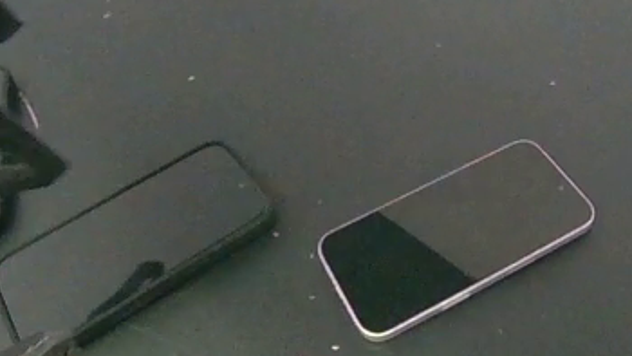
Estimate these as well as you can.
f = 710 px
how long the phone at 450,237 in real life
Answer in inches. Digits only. 6
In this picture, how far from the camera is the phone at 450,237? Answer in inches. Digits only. 15
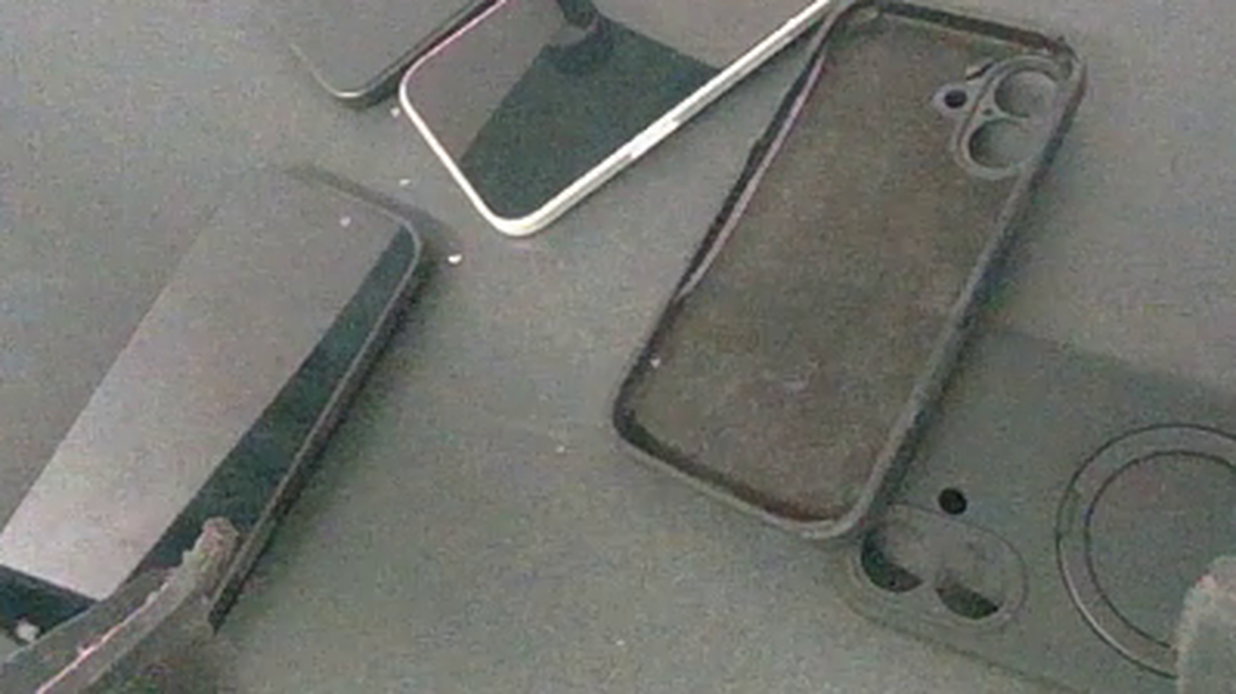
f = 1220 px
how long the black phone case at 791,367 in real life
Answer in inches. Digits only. 6
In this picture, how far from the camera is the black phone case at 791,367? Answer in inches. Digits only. 12
